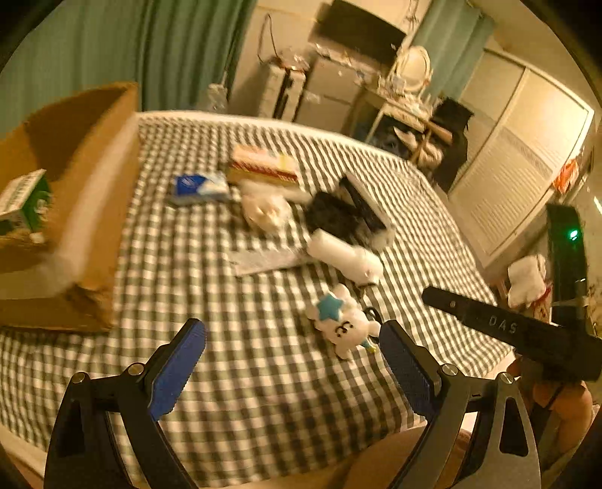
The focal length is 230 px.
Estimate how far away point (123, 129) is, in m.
0.17
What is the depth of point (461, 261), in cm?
39.4
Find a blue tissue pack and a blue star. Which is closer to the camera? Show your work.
Blue tissue pack: at (199, 187), depth ≈ 27.2 cm
Blue star: at (329, 308), depth ≈ 21.8 cm
Comparison: 21.8 < 27.2
Answer: blue star
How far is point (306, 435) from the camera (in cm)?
16.3
